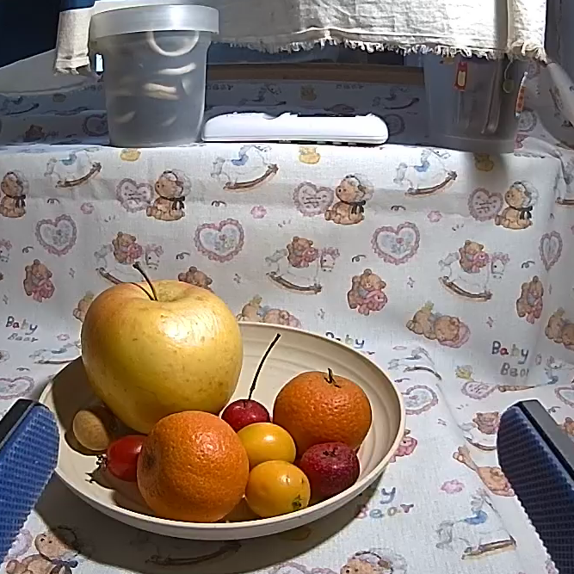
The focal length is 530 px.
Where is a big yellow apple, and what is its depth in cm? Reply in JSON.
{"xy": [162, 347], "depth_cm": 24.3}
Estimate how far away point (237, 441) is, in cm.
21.0
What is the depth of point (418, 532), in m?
0.203
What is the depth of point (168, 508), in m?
0.189
